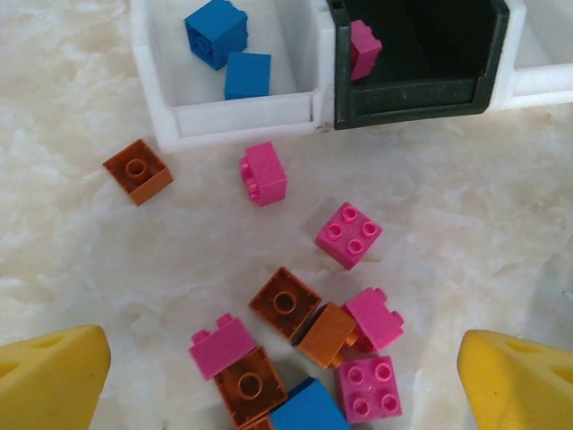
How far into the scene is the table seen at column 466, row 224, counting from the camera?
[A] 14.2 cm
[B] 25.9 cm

[B] 25.9 cm

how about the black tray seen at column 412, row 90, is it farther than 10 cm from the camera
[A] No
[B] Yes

[B] Yes

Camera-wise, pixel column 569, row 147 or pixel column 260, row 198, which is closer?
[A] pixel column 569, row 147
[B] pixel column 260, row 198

[B] pixel column 260, row 198

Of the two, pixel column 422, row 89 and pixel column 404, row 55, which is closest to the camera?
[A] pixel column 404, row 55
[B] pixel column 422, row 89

[B] pixel column 422, row 89

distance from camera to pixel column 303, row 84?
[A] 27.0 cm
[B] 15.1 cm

[A] 27.0 cm

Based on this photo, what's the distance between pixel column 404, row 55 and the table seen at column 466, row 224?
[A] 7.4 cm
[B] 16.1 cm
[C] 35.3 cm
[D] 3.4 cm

[B] 16.1 cm

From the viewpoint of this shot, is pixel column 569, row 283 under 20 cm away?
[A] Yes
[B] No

[B] No

